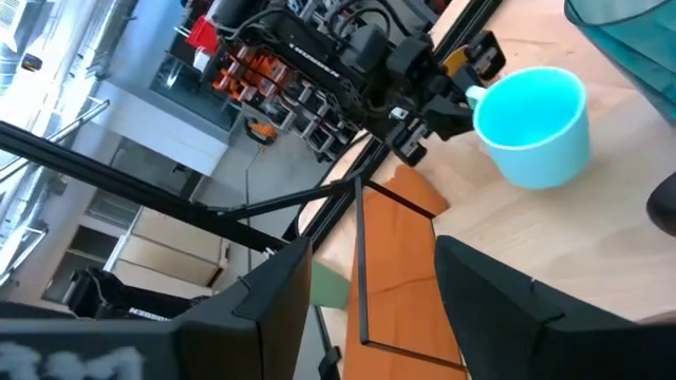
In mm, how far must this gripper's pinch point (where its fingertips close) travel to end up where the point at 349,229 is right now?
624

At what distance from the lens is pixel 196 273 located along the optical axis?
13.257 ft

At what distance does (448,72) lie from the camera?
42.6 cm

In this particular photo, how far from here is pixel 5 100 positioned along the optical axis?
11.776ft

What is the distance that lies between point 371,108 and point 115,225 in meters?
5.028

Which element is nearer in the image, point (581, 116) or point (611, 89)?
point (581, 116)

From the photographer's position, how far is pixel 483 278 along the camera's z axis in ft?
0.247

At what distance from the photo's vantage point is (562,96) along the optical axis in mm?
287

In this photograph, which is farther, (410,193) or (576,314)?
(410,193)

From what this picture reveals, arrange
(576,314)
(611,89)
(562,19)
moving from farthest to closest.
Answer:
(562,19) > (611,89) > (576,314)

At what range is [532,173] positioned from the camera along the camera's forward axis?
296 millimetres

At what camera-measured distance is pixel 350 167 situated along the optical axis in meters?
0.805

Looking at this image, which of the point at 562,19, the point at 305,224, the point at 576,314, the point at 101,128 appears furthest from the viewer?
the point at 101,128

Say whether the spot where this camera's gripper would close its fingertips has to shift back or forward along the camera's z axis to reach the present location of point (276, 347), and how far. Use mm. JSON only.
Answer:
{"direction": "back", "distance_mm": 41}

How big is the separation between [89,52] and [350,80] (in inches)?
194.69

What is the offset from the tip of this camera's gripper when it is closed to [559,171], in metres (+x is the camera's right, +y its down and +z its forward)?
(0.179, -0.037, 0.184)

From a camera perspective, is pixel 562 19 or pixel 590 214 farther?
pixel 562 19

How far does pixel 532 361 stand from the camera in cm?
6.0

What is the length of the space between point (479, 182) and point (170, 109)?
5224mm

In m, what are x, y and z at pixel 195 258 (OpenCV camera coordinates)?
(-1.726, 0.783, 4.090)

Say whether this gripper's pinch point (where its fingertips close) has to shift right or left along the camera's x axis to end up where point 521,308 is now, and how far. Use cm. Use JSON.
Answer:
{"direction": "right", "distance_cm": 2.3}

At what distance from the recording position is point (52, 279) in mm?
4355

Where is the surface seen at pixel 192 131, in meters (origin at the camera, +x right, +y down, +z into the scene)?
(-2.212, -0.928, 5.128)

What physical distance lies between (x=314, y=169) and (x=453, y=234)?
271.5 cm

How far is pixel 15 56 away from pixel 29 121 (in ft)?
2.404

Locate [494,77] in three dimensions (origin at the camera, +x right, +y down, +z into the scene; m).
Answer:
(0.206, -0.153, 0.449)

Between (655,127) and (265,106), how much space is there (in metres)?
2.245
